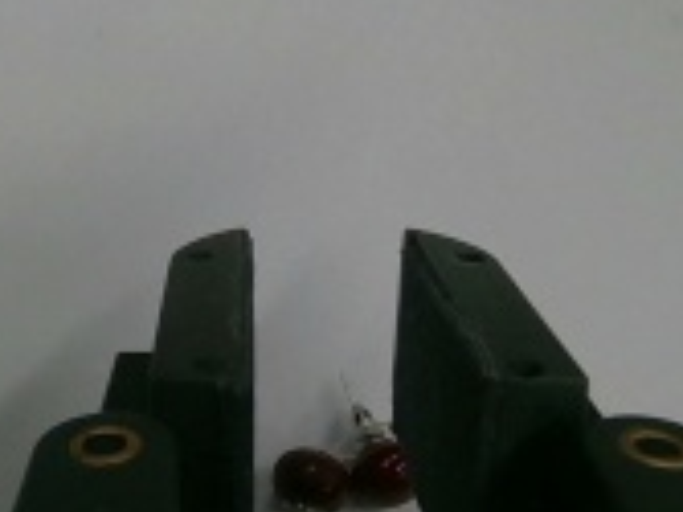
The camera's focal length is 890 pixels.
> Figure out whether the point at (47, 34) or the earrings at (337, 481) is nearer the camera.
earrings at (337, 481)
> Guess how far the point at (590, 325) is from the lens. Give it in mm. Leave out the unit.
164
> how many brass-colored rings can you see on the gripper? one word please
two
> The earrings at (337, 481) from the point at (153, 219), distance? Give it in mm. Leave out the unit.
57
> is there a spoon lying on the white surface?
no, there's no spoon in view.
> Between the point at (153, 219) and the point at (484, 75), what's closest to the camera?
point at (153, 219)
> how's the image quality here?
dim and a bit blurry
